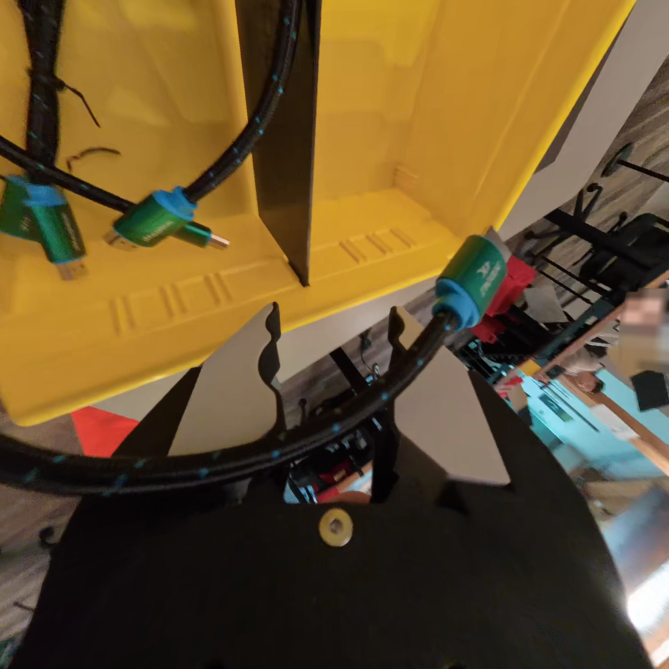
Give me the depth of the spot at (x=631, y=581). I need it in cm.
287.7 centimeters
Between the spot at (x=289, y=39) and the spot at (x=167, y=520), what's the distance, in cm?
13.4 centimeters
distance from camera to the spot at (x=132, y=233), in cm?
11.8 centimeters
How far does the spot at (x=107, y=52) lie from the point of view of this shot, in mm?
119 millimeters
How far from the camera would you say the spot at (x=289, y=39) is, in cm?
8.8 centimeters
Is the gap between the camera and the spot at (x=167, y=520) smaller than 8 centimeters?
yes
